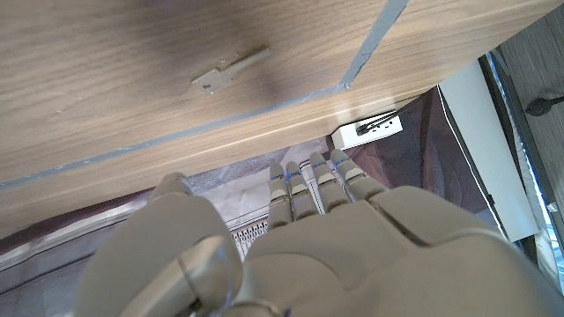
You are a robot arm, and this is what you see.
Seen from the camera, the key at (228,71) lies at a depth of 13.5 centimeters.
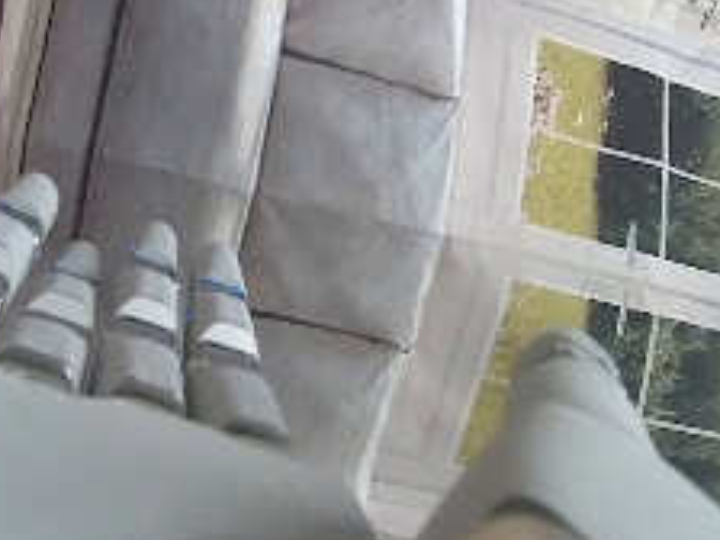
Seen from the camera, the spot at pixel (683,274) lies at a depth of 62.6 centimeters.
